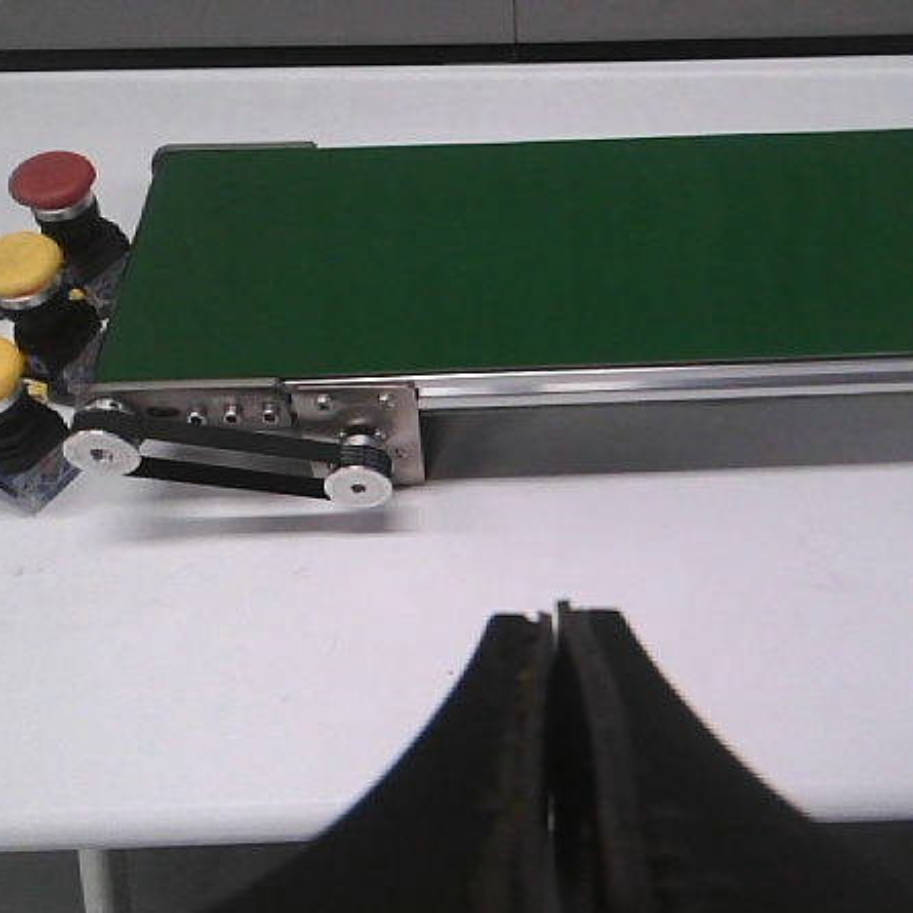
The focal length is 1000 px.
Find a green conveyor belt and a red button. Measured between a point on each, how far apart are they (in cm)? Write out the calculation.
Green conveyor belt: at (669, 239), depth ~ 45.0 cm
Red button: at (54, 183), depth ~ 46.7 cm
Difference in the image plane ~ 28.3 cm
Depth difference = 46.7 - 45.0 = 1.7 cm
Total distance = sqrt(difference in the image plane**2 + depth difference**2) = sqrt(28.3**2 + 1.7**2) = 28.4 cm
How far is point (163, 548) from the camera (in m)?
0.434
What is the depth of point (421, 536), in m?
0.438
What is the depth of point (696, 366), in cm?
40.5
